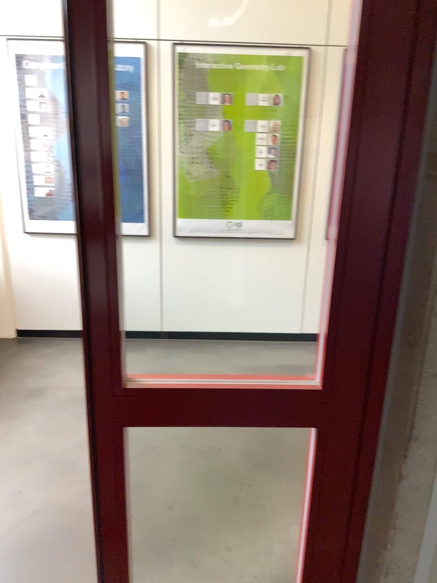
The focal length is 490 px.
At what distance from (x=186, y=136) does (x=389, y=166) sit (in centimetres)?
270

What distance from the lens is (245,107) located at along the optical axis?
131 inches

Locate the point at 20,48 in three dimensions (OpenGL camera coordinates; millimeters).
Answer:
(-1292, 1555, -3191)

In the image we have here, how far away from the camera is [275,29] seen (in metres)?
3.22

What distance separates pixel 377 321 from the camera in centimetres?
96

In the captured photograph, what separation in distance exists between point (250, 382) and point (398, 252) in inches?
15.1

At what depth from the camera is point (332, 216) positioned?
887mm

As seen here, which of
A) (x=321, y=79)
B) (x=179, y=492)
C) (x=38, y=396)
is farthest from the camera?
(x=321, y=79)

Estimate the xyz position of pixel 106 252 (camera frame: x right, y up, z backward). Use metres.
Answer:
(-0.20, 0.06, -0.90)

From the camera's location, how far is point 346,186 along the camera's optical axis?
871mm

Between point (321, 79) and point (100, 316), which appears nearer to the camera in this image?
point (100, 316)

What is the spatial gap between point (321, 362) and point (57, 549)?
60.1 inches

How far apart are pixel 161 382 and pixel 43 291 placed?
297cm

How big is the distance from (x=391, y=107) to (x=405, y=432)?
0.61 meters

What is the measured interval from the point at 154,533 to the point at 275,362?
1.86 meters

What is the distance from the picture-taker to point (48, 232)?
141 inches

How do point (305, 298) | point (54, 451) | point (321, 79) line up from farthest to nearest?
point (305, 298) > point (321, 79) > point (54, 451)

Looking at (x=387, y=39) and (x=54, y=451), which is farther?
(x=54, y=451)

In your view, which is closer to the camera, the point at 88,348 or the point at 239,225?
the point at 88,348

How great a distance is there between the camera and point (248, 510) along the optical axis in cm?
215

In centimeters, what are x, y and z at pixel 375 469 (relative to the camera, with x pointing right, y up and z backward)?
(34, -40, -105)

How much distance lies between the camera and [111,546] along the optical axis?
3.61 ft

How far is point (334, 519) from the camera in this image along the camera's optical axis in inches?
43.1
